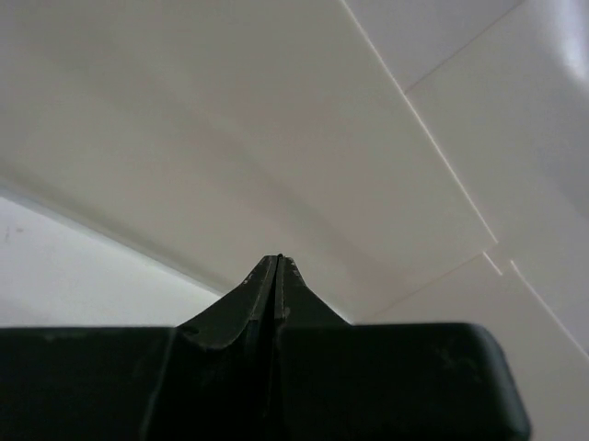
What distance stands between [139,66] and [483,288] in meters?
0.870

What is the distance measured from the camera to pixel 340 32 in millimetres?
496

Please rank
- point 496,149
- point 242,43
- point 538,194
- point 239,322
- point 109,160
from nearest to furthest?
1. point 239,322
2. point 242,43
3. point 109,160
4. point 496,149
5. point 538,194

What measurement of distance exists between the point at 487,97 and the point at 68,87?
0.672 m

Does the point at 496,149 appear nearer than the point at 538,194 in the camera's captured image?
Yes

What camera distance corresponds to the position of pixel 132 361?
0.104 feet

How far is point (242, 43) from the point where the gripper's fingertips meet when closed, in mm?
423

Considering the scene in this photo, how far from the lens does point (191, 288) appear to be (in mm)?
746

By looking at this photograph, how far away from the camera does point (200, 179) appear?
2.018 feet

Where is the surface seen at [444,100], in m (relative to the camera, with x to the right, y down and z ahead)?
(0.274, -0.219, 0.623)

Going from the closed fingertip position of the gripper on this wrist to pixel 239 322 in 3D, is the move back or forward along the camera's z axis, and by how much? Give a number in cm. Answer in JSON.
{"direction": "back", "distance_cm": 6.9}

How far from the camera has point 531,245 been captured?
0.962m

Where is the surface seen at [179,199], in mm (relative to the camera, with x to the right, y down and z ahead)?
(-193, -46, 637)

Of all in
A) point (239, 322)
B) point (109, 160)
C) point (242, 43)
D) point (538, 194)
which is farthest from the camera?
point (538, 194)

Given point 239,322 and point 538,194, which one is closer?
point 239,322

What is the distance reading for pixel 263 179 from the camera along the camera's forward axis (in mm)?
639

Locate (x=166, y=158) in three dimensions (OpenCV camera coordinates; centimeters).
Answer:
(-19.5, -10.8, 57.5)

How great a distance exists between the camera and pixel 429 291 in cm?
95.9

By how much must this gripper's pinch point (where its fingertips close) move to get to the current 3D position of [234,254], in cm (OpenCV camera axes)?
(-10.8, 4.4, 61.2)

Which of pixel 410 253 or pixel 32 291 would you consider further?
pixel 410 253

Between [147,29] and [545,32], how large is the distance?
611 millimetres

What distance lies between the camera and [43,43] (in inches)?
17.20

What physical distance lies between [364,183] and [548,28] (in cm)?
37.8

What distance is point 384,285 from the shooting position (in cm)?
94.9

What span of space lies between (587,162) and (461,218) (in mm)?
296

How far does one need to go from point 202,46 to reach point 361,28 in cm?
22.3

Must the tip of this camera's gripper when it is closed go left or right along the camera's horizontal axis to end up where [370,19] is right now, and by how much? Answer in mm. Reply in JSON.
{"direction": "right", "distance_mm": 124}
